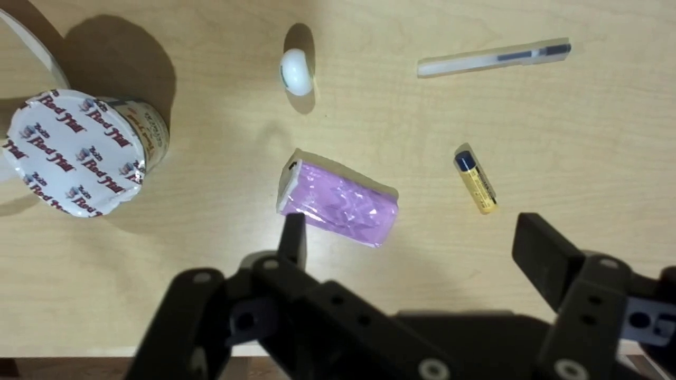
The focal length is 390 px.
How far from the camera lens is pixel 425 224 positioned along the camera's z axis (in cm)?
41.8

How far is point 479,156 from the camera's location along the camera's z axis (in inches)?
15.49

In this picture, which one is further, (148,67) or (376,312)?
(148,67)

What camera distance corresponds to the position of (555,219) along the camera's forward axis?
423 millimetres

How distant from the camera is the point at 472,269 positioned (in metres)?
0.440

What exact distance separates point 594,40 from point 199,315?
0.413 meters

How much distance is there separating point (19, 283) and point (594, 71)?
62.9 centimetres

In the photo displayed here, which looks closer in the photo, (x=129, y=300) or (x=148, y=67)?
(x=148, y=67)

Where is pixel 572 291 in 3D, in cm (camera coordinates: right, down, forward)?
(5.7, 2.5, 9.6)

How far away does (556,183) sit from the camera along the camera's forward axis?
408mm

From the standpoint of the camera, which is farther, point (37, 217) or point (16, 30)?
point (37, 217)

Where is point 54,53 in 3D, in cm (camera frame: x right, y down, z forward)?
(-25.1, -12.1, 34.0)

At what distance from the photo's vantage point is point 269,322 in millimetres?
116

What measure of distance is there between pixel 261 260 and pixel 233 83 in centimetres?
28.0

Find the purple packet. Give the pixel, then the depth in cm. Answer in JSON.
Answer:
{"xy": [340, 203], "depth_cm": 38.1}

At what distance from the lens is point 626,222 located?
1.403 ft

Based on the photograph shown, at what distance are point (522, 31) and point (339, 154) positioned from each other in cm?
20.1

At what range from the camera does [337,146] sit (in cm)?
38.3
